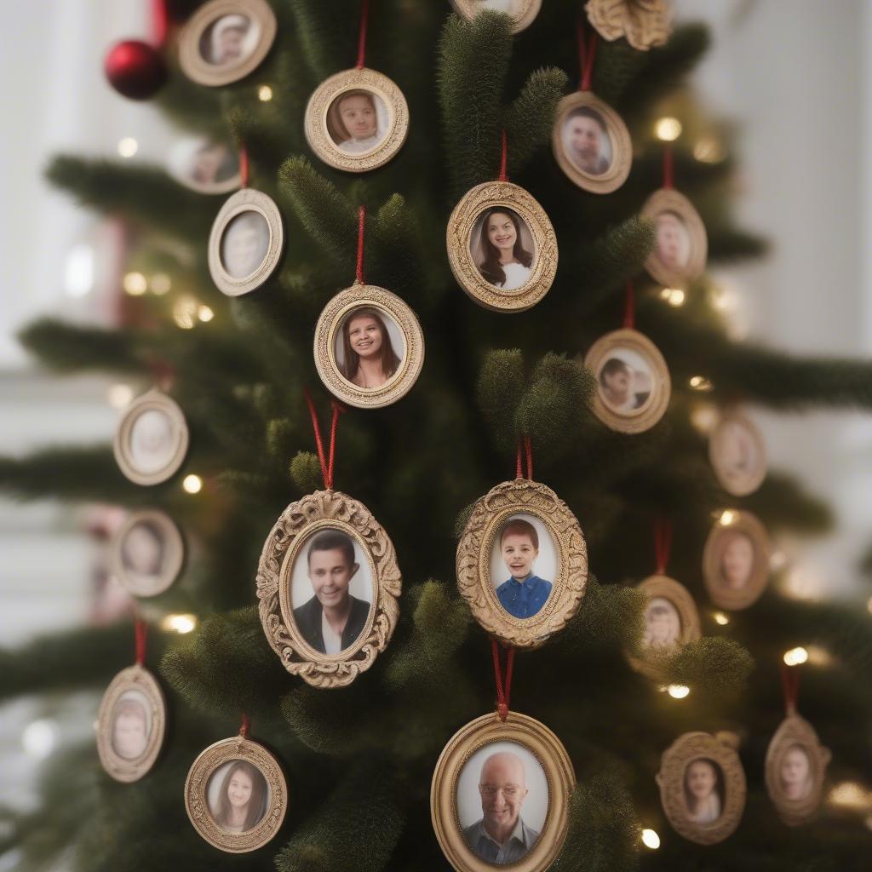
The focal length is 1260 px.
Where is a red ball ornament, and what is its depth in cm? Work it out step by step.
Location: (135, 69)
Endpoints: (110, 48), (158, 88)
Size in pixels = sqrt((158 - 110)^2 + (88 - 48)^2) = 62 px
True size: about 4.0 cm
Depth = focal length * true size / size in pixels = 1260 * 4.0 / 62 = 81.3 cm
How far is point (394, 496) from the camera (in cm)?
68.7
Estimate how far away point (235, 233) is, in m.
0.692
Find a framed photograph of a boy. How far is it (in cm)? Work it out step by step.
Location: (521, 562)
Endpoints: (518, 479), (524, 646)
Size in pixels = sqrt((524 - 518)^2 + (646 - 479)^2) = 167 px
True size: about 8.1 cm
Depth = focal length * true size / size in pixels = 1260 * 8.1 / 167 = 61.1 cm
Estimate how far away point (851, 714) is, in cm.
76.2
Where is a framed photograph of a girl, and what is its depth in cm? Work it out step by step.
Location: (501, 247)
Endpoints: (483, 184), (520, 311)
Size in pixels = sqrt((520 - 483)^2 + (311 - 184)^2) = 132 px
True size: about 6.7 cm
Depth = focal length * true size / size in pixels = 1260 * 6.7 / 132 = 64.0 cm
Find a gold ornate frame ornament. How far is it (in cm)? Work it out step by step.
Location: (280, 588)
Endpoints: (325, 492), (329, 685)
Size in pixels = sqrt((329 - 325)^2 + (685 - 492)^2) = 193 px
True size: about 9.3 cm
Depth = focal length * true size / size in pixels = 1260 * 9.3 / 193 = 60.7 cm
